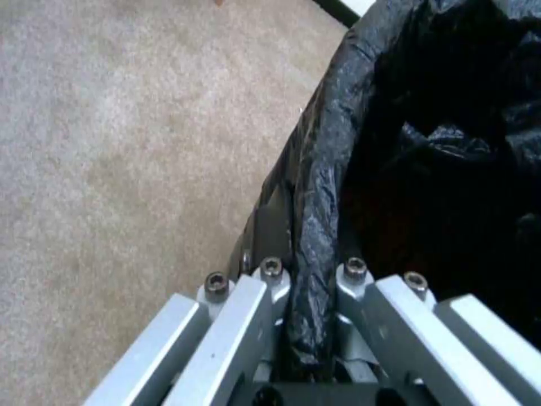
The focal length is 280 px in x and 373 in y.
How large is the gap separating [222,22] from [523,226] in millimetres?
679

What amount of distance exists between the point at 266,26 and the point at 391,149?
684 millimetres

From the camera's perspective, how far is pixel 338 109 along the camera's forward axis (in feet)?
0.381

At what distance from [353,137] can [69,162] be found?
1.397 ft

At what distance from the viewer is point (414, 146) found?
0.624 ft

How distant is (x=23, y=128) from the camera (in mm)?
381

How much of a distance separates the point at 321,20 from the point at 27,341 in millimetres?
985

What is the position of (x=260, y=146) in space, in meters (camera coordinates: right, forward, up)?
(-0.019, 0.578, 0.088)

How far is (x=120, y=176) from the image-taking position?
41.8cm

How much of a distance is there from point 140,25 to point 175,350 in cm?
62.1

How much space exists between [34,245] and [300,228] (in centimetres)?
38.1

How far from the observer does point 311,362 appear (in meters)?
0.086

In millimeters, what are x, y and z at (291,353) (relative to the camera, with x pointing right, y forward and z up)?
(7, 88, -36)

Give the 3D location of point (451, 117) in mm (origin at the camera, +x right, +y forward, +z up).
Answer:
(122, 184, 43)

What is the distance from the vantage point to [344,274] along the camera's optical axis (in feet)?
0.310

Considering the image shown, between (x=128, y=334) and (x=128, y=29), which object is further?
(x=128, y=29)

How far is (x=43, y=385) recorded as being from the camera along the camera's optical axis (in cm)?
28.9

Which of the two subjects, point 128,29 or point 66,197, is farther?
point 128,29

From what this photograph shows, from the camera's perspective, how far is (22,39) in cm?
43.2

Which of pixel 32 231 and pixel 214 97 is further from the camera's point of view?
pixel 214 97

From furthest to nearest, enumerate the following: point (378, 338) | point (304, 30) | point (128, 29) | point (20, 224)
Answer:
point (304, 30)
point (128, 29)
point (20, 224)
point (378, 338)

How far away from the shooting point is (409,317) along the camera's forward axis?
0.229 ft

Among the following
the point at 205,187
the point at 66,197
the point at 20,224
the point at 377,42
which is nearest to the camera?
the point at 377,42
